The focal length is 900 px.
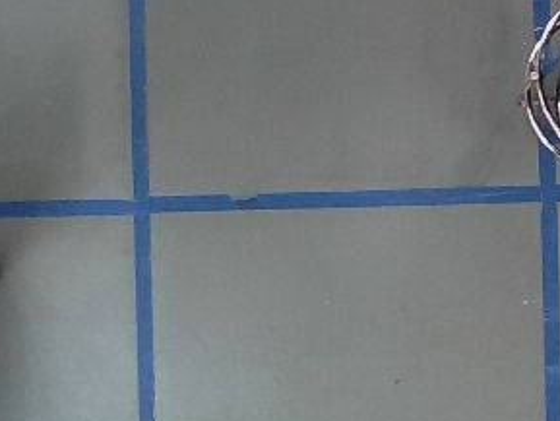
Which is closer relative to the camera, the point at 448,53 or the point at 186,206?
the point at 448,53

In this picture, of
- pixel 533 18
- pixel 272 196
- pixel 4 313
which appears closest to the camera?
pixel 533 18

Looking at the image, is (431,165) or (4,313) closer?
(431,165)

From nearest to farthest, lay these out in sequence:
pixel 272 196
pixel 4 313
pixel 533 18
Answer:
pixel 533 18, pixel 272 196, pixel 4 313

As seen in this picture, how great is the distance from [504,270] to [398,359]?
83 mm

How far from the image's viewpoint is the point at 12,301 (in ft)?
1.90

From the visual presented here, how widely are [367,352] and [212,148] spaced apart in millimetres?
154

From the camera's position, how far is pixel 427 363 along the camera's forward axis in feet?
1.73

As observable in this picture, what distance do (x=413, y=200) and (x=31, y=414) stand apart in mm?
268

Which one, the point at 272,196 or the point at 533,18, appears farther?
the point at 272,196

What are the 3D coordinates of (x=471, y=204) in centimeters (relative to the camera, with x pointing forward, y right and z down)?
(52.1, 11.3, -0.3)

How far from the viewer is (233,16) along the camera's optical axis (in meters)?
0.55

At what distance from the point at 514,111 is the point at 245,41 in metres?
0.17

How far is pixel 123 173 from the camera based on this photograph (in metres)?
0.56

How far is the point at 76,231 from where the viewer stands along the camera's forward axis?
56.9cm

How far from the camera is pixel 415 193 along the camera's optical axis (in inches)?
20.76

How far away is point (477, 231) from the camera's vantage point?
0.52m

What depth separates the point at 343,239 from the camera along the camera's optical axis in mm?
536

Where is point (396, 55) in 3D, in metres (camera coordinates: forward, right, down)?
(0.527, 0.069, -0.092)

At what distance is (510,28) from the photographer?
0.51 m

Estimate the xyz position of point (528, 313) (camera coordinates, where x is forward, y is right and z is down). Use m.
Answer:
(0.516, 0.146, 0.061)

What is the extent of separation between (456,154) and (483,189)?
0.03 metres

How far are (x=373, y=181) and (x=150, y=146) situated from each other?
0.14m
